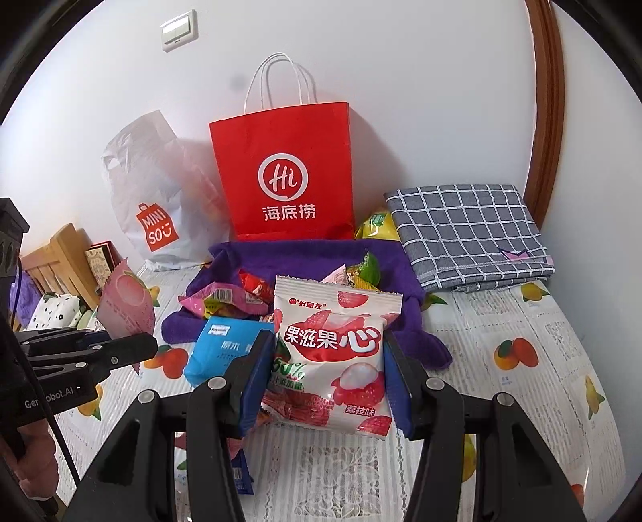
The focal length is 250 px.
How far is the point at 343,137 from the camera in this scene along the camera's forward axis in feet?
1.109

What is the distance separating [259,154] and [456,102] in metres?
0.401

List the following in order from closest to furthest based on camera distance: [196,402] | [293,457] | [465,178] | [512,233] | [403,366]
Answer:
[196,402] → [403,366] → [293,457] → [512,233] → [465,178]

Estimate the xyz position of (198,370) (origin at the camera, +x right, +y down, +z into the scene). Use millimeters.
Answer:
(-133, 101, 217)

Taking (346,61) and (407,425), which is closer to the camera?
(407,425)

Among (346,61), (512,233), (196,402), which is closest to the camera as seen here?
(196,402)

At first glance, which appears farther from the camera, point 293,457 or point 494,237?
point 494,237

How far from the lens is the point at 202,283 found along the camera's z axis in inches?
14.53

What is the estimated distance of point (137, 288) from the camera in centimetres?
13.2

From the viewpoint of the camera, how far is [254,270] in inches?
17.34

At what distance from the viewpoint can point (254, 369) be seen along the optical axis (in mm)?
87

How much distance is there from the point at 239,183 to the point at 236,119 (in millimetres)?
115

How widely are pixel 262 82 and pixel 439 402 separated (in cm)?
52.2

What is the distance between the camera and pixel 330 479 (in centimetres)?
17.3

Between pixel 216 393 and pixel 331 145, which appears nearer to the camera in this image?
pixel 216 393

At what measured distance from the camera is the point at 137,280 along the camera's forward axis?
0.136 meters

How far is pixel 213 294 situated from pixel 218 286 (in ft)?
0.057

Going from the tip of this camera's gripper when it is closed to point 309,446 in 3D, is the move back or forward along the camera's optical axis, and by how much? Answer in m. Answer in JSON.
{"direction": "forward", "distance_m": 0.074}

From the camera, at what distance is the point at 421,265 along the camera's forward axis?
366 mm

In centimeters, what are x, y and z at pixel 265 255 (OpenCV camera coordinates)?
(-11.5, -3.2, 45.9)

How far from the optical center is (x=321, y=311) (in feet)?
0.414

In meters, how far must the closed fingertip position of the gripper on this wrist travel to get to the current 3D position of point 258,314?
0.235

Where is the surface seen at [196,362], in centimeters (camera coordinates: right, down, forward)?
(-13.7, 9.5, 22.4)

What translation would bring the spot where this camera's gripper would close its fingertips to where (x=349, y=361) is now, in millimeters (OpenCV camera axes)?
(9, 1, -28)

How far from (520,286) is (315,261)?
391 millimetres

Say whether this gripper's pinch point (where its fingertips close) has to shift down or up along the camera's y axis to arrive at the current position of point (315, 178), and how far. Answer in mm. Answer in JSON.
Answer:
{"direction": "up", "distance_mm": 189}

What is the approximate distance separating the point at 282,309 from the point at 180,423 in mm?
76
